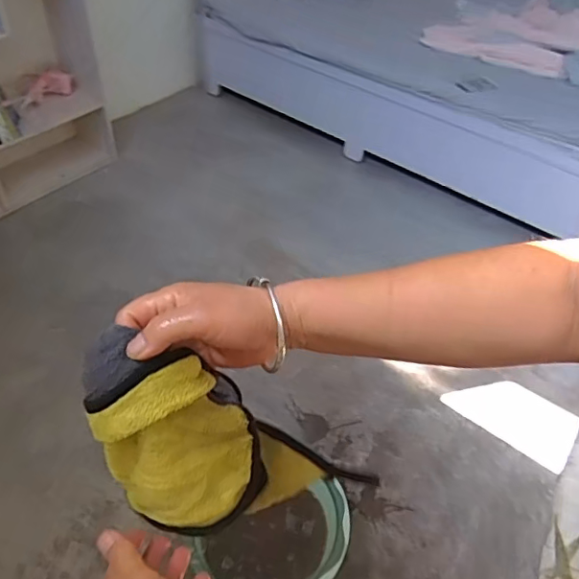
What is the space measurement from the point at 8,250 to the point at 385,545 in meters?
1.61

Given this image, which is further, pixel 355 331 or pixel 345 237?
pixel 345 237

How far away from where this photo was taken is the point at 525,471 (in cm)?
140.8

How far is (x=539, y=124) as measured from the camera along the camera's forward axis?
178.2cm

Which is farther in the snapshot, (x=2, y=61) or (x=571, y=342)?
(x=2, y=61)

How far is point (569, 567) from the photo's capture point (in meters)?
0.23

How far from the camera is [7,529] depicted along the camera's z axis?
1.26 metres

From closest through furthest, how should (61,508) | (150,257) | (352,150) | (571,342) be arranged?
(571,342), (61,508), (150,257), (352,150)

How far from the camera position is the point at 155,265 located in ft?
6.04

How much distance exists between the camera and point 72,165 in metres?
2.14

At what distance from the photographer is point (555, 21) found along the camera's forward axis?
81.15 inches

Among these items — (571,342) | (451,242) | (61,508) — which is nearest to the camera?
(571,342)

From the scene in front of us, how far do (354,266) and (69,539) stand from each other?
50.23 inches

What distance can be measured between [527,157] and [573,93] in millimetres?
383

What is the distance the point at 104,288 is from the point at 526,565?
4.644ft

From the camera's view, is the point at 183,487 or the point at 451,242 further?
the point at 451,242

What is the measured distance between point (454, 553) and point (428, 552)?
0.06 m

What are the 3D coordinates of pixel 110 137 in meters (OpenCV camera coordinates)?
(-0.756, -0.642, 2.255)

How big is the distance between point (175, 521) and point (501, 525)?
46.67 inches

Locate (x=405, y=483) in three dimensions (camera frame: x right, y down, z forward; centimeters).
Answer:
(30.2, 50.3, 138.3)

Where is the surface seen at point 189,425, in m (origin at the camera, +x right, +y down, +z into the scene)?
(-0.071, 0.096, 0.376)

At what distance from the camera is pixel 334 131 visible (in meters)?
2.31

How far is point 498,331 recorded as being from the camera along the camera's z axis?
0.36 m
